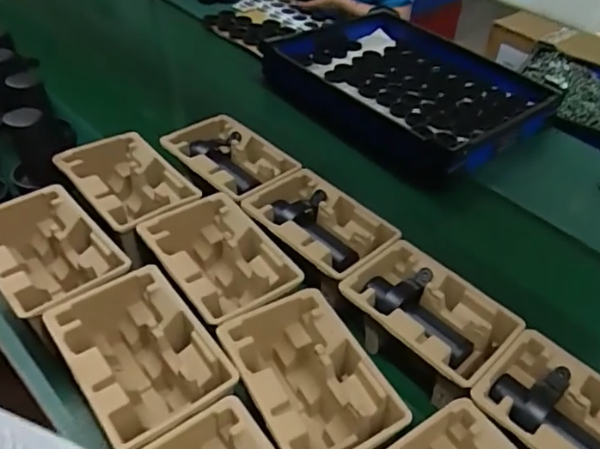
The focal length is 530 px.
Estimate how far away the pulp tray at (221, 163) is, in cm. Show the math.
Opposite edges: (160, 140), (300, 167)
True span ≈ 26.1 cm
Apparent span = sqrt((300 - 160)^2 + (167 - 140)^2) = 143 px
Distance = focal length * true span / apparent span = 530 * 26.1 / 143 = 96.7 cm
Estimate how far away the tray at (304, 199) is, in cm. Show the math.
Opposite edges: (241, 203), (400, 236)
True span ≈ 26.4 cm
Apparent span = sqrt((400 - 241)^2 + (236 - 203)^2) = 162 px
Distance = focal length * true span / apparent span = 530 * 26.4 / 162 = 86.4 cm
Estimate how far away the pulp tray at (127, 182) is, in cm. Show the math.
Opposite edges: (53, 157), (201, 195)
True span ≈ 25.0 cm
Apparent span = sqrt((201 - 53)^2 + (195 - 157)^2) = 153 px
Distance = focal length * true span / apparent span = 530 * 25.0 / 153 = 86.6 cm
